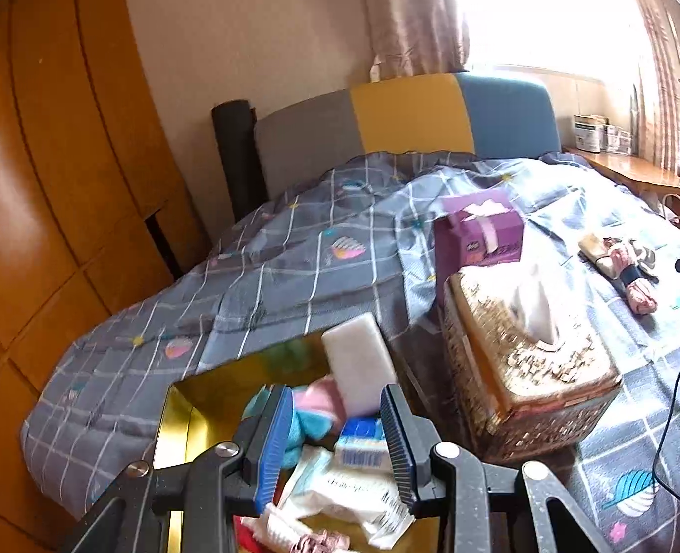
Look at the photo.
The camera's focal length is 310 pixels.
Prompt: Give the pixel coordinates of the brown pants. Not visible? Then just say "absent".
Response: absent

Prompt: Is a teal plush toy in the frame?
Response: yes

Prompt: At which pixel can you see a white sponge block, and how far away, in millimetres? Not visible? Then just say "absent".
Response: column 357, row 360, 289 mm

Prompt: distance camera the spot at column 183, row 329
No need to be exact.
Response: 509 mm

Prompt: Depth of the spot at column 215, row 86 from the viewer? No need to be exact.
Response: 1094 mm

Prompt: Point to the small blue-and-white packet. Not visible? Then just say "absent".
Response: column 360, row 442

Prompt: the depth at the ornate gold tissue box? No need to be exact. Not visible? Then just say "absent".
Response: 178 mm

